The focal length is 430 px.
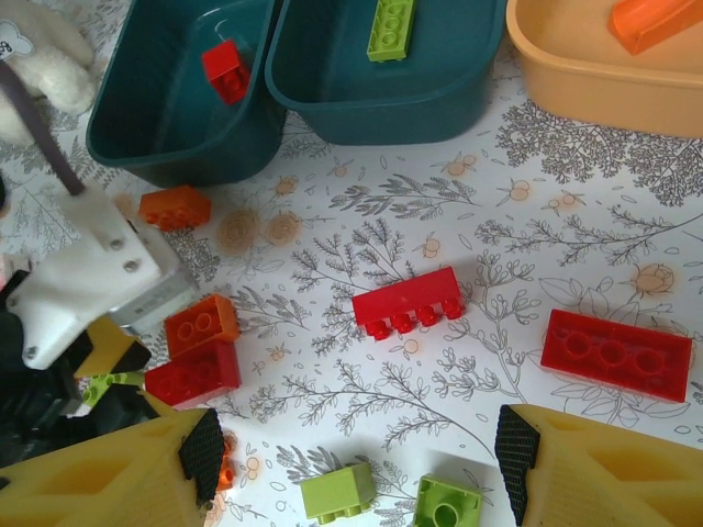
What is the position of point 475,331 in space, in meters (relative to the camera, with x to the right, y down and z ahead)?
(0.074, 0.042, 0.264)

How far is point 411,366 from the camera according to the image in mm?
269

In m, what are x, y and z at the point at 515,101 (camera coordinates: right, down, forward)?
(0.116, -0.117, 0.308)

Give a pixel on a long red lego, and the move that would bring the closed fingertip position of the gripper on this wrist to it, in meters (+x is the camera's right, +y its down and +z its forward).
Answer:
(409, 300), offset (0.031, -0.014, 0.159)

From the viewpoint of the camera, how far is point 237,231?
35.3 cm

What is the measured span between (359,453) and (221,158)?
9.03 inches

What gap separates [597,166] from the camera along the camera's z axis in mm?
273

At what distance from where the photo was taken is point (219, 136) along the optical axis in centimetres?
30.1

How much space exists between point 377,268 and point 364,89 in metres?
0.16

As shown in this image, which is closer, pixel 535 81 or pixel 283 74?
pixel 535 81

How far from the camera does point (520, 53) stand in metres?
0.25

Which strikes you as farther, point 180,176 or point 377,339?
point 180,176

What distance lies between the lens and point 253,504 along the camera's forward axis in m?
0.27

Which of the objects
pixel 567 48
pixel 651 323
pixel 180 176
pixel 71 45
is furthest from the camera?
pixel 71 45

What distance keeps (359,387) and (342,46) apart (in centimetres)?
29.1

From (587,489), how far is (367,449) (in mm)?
218

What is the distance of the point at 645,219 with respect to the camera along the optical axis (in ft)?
0.83

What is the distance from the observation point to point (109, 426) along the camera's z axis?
196 mm
